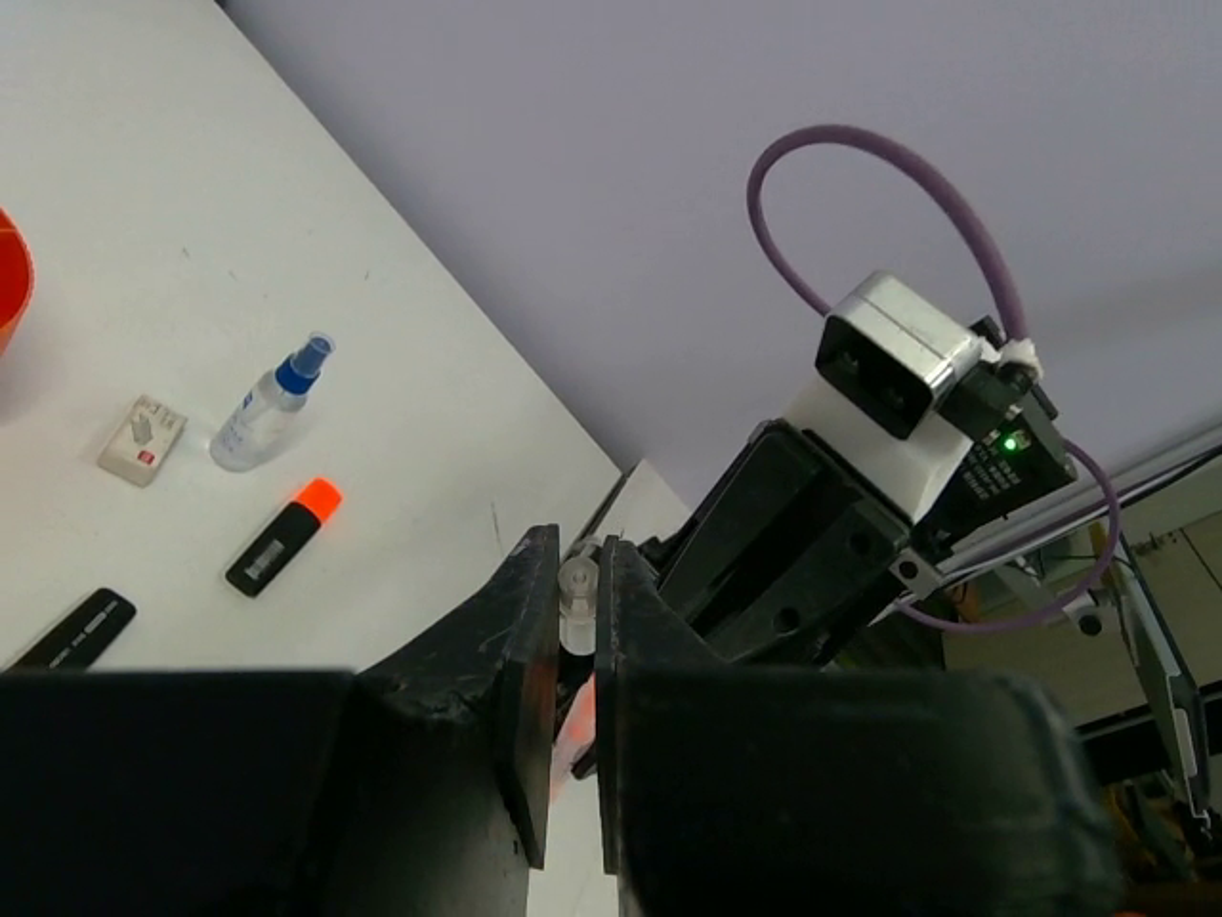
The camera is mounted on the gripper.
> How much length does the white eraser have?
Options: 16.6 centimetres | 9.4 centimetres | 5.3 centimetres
5.3 centimetres
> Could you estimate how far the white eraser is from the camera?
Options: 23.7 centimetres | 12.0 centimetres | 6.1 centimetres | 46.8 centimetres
46.8 centimetres
